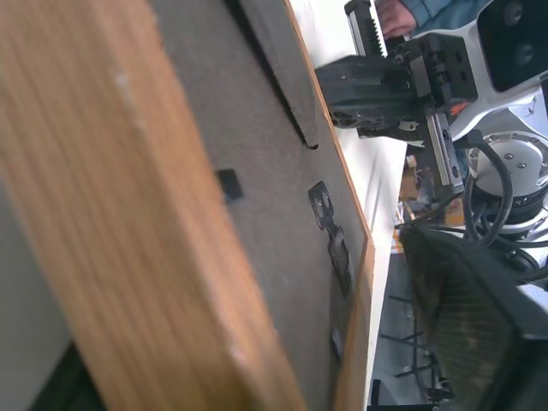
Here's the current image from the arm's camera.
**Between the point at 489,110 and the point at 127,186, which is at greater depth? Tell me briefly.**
Probably the point at 489,110.

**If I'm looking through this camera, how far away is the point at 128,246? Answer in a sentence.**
The camera is 0.05 m from the point at 128,246.

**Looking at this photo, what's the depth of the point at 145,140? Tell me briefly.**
Depth: 0.05 m.

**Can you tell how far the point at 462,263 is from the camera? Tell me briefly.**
About 0.07 m from the camera.

